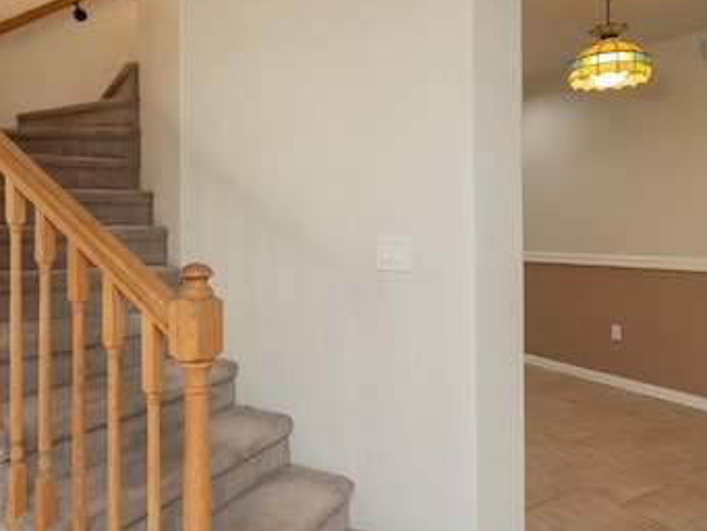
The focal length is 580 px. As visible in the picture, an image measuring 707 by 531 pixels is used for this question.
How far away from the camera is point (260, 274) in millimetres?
2306

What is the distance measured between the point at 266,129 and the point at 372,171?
52 centimetres

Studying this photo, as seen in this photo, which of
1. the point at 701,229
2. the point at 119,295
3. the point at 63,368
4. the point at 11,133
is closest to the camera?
the point at 119,295

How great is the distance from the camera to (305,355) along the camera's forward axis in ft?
7.25

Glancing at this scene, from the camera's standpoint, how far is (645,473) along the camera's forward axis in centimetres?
309

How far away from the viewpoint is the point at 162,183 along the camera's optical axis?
2696 mm

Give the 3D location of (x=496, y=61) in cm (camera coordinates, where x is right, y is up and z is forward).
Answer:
(46, 66, 185)

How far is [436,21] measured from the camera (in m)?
1.83

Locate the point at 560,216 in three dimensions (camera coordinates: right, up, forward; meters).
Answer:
(1.74, 0.43, 4.98)

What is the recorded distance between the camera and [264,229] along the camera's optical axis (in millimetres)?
2279

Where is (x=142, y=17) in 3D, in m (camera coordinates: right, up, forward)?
(-1.12, 1.31, 2.92)

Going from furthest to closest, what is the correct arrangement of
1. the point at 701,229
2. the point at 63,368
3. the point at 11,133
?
1. the point at 701,229
2. the point at 11,133
3. the point at 63,368

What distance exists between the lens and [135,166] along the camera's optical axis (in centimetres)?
291

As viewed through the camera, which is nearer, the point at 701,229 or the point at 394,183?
the point at 394,183

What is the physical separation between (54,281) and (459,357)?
1.59 m

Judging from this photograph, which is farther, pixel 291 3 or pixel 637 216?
pixel 637 216

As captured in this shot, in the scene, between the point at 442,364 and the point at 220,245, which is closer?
the point at 442,364

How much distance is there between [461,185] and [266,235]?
32.8 inches

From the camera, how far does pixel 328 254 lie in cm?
212

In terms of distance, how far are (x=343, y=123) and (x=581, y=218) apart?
334 cm

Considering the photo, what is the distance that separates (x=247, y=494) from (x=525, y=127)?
4302 mm

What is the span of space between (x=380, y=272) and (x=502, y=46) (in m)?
0.85

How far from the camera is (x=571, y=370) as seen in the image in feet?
16.3
